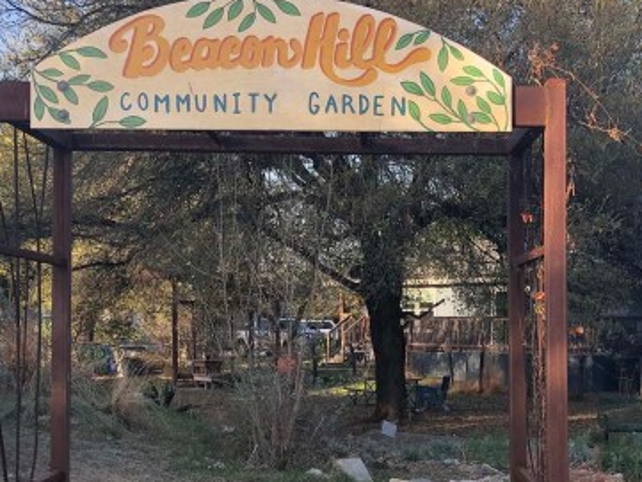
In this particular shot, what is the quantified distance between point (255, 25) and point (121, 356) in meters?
14.8

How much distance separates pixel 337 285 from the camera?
1288 cm

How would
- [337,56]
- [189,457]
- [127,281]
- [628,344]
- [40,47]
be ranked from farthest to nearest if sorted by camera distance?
1. [628,344]
2. [127,281]
3. [40,47]
4. [189,457]
5. [337,56]

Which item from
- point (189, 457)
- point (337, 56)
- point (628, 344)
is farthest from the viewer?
point (628, 344)

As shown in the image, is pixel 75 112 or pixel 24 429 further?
pixel 24 429

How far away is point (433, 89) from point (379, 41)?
29 centimetres

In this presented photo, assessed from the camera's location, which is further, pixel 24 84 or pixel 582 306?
pixel 582 306

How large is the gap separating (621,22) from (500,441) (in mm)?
5404

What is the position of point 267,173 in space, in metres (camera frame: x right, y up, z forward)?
(-0.63, 0.81, 12.05)

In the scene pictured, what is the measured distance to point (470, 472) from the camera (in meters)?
9.45

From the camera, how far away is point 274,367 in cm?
1018

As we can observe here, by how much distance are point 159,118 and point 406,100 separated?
961 millimetres

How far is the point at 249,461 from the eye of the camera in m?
9.92

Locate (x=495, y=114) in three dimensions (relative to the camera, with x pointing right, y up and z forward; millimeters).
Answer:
(674, 486, 3786)

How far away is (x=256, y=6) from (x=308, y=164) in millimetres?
8420

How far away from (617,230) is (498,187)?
6.62ft

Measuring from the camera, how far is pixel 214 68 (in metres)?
3.95

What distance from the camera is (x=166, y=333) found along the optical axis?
21.0 m

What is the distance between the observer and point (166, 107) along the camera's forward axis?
3.94 metres

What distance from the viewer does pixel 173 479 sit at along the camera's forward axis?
9.04 meters

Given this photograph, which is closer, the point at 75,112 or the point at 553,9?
the point at 75,112

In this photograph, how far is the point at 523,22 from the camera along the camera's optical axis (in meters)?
11.6

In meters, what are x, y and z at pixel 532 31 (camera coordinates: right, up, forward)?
(2.46, 2.43, 11.43)
